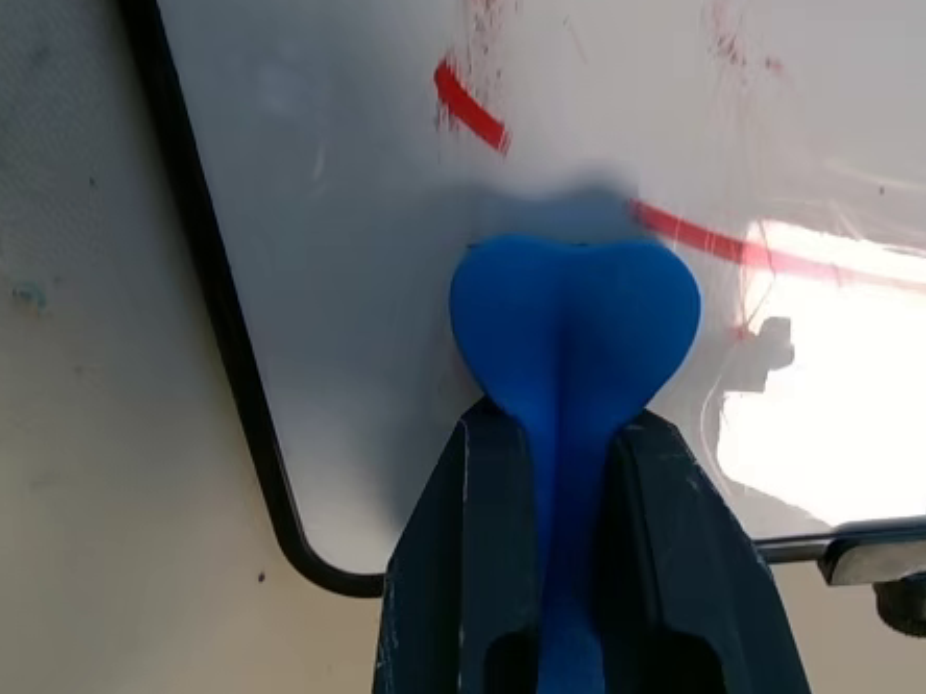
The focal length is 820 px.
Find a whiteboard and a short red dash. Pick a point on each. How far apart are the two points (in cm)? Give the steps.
Whiteboard: pixel (868, 84), depth ≈ 11.6 cm
Short red dash: pixel (455, 98), depth ≈ 11.6 cm
Difference across the image ≈ 5.9 cm
Depth difference = 11.6 - 11.6 = 0.0 cm
Straight-line distance = √(difference across the image² + depth difference²) = √(5.9² + 0.0²) = 5.9 cm
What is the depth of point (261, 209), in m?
0.12
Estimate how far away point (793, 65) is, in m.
0.12
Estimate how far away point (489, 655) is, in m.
0.08
